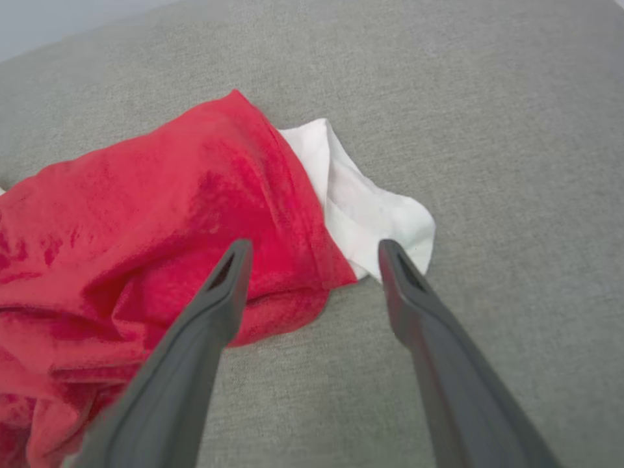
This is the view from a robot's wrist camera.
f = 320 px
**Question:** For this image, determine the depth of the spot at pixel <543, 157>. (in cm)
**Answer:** 18.2

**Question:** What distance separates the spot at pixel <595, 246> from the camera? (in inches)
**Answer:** 6.2

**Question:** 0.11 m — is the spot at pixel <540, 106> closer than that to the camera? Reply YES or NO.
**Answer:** NO.

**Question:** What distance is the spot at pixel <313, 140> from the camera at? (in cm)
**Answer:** 18.5

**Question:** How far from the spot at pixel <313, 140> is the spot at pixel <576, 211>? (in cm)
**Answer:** 14.8

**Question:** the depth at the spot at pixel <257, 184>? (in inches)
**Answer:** 5.9

